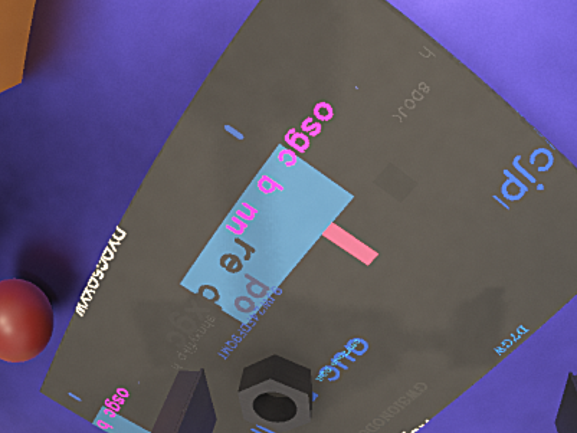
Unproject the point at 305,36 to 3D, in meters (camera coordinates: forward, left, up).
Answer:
(0.142, -0.004, 0.049)

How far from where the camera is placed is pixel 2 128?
213 mm

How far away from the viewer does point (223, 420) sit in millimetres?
214

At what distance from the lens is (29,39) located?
19.4 cm

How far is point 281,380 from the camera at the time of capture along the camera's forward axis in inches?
7.19

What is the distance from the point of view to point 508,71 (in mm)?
178

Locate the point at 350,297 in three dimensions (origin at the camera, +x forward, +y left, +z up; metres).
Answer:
(0.178, -0.021, -0.027)

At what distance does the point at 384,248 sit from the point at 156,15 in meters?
0.118

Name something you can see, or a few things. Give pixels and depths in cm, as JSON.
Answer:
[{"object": "nut", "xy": [272, 406], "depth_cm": 19.8}, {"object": "ball", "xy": [15, 320], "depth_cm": 21.8}, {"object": "box", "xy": [330, 242], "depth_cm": 17.0}]

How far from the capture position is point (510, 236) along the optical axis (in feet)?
0.528

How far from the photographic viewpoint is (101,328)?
19.8 centimetres

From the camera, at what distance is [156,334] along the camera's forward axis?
0.643 ft
